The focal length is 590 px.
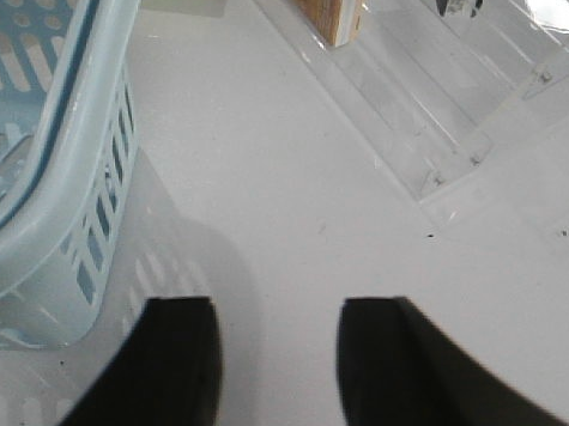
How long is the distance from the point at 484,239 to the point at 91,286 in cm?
24.9

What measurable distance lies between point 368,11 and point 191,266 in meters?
0.260

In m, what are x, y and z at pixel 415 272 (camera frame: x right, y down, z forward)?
(0.083, 0.038, 0.383)

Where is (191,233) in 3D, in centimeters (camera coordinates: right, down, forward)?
(-6.2, 1.4, 38.8)

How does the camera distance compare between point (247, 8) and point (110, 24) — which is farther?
point (247, 8)

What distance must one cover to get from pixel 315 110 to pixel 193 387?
36.7 centimetres

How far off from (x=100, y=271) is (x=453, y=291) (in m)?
0.216

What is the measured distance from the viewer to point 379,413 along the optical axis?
0.279 feet

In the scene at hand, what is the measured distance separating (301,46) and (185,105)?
10.7 cm

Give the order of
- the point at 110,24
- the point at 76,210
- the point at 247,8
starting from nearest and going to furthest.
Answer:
the point at 76,210 → the point at 110,24 → the point at 247,8

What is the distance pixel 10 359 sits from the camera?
0.349 metres

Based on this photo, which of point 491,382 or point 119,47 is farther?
point 119,47

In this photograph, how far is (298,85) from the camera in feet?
1.468

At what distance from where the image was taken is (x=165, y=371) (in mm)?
91

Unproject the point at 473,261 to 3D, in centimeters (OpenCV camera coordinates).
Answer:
(12.1, 3.1, 38.7)

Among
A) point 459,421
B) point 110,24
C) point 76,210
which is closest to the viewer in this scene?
point 459,421

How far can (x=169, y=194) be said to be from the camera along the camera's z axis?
400 mm

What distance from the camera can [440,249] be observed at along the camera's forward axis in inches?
15.35

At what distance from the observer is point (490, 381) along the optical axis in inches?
3.52

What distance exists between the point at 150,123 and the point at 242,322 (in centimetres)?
16.3

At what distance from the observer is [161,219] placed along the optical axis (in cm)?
39.1

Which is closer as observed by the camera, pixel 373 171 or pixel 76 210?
pixel 76 210

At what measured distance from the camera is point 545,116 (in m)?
0.441
